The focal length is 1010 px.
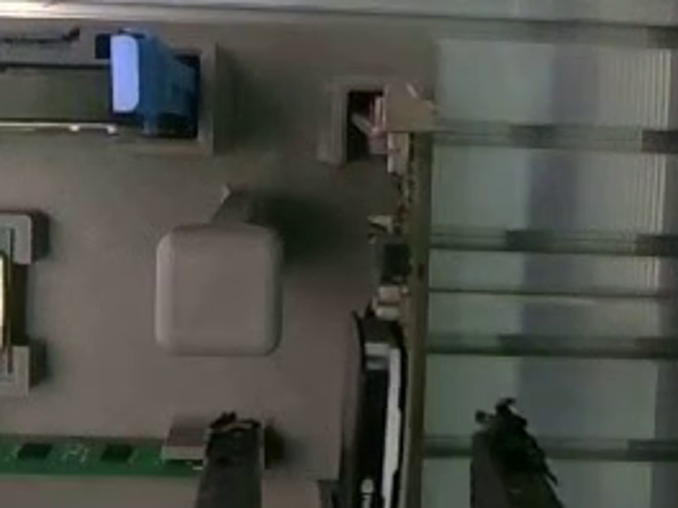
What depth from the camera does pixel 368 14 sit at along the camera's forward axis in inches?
14.66

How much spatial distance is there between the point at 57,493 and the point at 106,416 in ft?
0.109

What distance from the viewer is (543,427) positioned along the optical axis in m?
0.396

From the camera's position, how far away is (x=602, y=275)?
389 millimetres

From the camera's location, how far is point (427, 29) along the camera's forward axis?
37.5cm

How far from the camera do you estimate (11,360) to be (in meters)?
0.365

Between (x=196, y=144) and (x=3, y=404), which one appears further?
(x=3, y=404)

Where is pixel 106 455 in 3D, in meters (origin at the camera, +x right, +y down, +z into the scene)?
(-0.083, 0.071, 0.367)

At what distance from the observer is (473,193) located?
1.257 ft

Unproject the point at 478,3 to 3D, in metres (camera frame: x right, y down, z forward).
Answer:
(0.052, -0.094, 0.373)

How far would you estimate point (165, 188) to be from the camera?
0.371m

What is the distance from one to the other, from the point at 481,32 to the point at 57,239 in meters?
0.175

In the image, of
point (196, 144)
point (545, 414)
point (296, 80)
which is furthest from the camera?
point (545, 414)

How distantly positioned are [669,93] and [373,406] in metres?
0.172

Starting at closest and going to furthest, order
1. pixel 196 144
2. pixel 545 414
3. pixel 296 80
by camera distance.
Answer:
1. pixel 196 144
2. pixel 296 80
3. pixel 545 414

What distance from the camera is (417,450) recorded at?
0.372 m

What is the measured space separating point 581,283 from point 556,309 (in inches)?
0.54

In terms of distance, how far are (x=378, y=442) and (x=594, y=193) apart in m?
0.138

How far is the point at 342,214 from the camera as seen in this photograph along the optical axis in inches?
14.86

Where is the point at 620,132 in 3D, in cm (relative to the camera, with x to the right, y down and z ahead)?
(10.7, -4.7, 38.3)

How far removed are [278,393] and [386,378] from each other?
0.088 metres
